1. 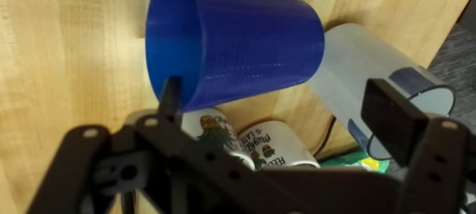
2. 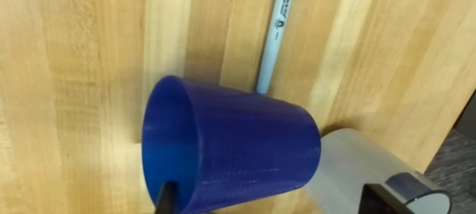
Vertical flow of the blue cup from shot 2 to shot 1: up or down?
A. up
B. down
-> A. up
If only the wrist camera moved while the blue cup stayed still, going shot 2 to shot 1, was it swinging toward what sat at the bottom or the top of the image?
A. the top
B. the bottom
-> B. the bottom
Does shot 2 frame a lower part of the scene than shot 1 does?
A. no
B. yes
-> A. no
